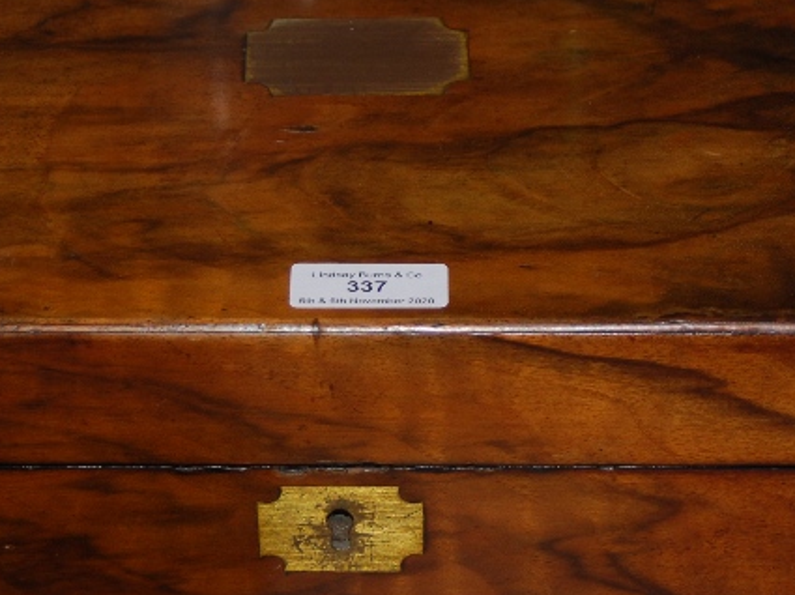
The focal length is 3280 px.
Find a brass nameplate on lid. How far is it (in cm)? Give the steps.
Location: (356, 57)
Edge pixels: (245, 57), (464, 57)
Size in the image = 464 − 245 = 219 px
Real size ≈ 6.3 cm
Distance = focal length × real size / size in the image = 3280 × 6.3 / 219 = 94.4 cm
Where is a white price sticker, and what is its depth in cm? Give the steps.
Location: (369, 285)
Edge pixels: (292, 285), (446, 285)
Size in the image = 446 − 292 = 154 px
Real size ≈ 4.0 cm
Distance = focal length × real size / size in the image = 3280 × 4.0 / 154 = 85.2 cm
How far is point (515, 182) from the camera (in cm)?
89.7
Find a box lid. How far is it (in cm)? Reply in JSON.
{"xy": [348, 139], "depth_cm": 91.3}
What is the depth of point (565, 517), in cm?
89.0
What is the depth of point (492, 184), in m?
0.896
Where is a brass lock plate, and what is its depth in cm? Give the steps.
Location: (341, 528)
Edge pixels: (259, 526), (425, 530)
Size in the image = √((425 − 259)² + (530 − 526)²) = 166 px
Real size ≈ 4.5 cm
Distance = focal length × real size / size in the image = 3280 × 4.5 / 166 = 88.9 cm
